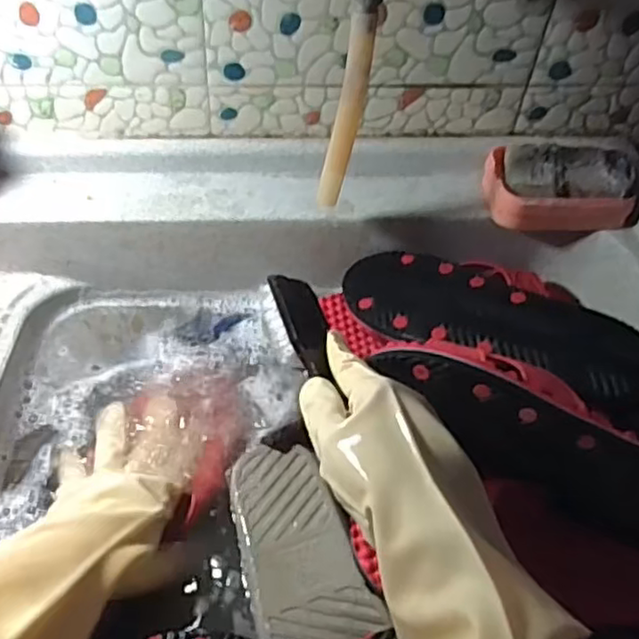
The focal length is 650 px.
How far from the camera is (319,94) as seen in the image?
603mm

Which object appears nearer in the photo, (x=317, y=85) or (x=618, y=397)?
(x=618, y=397)

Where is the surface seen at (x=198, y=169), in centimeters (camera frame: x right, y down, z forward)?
(-12.0, -14.9, 63.1)

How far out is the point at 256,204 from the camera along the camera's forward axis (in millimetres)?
611

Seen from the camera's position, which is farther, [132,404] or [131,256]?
[131,256]

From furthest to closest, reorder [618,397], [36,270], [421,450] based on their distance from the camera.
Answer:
[36,270], [618,397], [421,450]

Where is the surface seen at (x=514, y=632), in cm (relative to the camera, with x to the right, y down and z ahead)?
(8.4, 13.6, 30.2)

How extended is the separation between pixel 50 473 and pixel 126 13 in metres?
0.39

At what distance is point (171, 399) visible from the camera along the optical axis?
56.8cm

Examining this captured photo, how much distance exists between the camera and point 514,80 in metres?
0.61

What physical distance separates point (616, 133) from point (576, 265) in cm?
14.3

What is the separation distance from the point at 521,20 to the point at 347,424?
39.3 centimetres

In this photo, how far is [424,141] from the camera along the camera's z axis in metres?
0.64

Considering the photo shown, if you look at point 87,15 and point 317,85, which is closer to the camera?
point 87,15

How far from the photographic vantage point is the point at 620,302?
1.947ft

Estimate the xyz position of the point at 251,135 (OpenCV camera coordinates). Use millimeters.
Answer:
(-68, -182, 633)

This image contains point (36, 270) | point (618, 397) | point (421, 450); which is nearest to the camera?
point (421, 450)

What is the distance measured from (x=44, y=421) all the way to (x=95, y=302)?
137 millimetres

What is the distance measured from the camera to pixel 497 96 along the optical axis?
2.030 feet

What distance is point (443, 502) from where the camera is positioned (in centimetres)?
34.4

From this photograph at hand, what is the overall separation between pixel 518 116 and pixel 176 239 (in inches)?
13.76

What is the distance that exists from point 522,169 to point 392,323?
0.19m

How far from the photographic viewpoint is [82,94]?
581 millimetres
